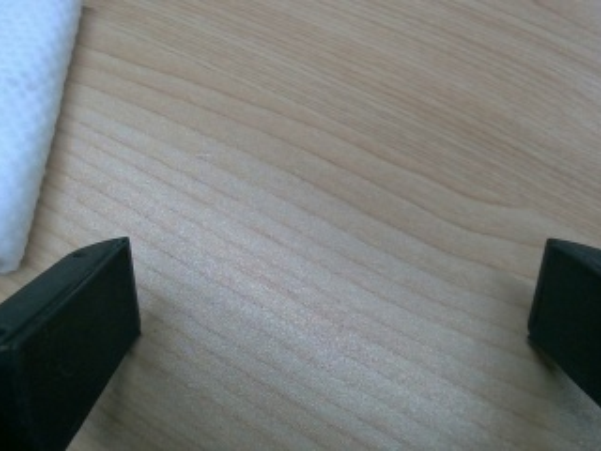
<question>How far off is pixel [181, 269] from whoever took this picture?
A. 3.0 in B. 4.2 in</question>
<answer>B</answer>
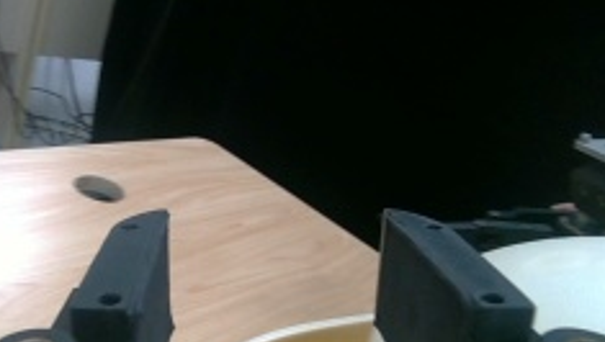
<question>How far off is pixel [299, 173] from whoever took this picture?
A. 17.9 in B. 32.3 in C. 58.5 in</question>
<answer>C</answer>
